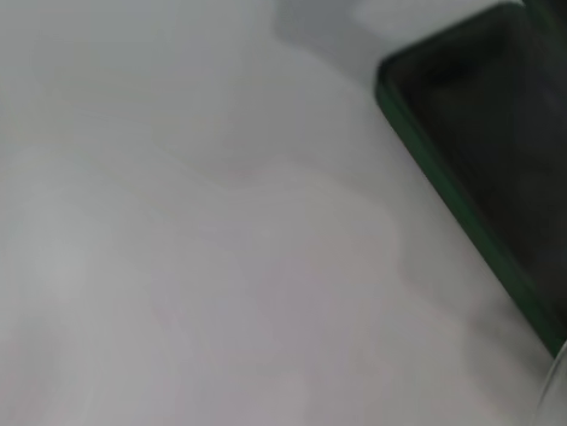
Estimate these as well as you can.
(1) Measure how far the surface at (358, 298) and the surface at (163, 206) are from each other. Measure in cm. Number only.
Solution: 7.8
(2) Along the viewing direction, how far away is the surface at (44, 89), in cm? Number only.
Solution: 28.9
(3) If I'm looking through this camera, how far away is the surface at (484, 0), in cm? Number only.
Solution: 29.8
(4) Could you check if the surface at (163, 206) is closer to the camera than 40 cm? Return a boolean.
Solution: True
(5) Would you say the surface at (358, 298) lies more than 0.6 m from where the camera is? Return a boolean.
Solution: False
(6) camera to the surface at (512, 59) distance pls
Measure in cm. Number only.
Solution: 27.4
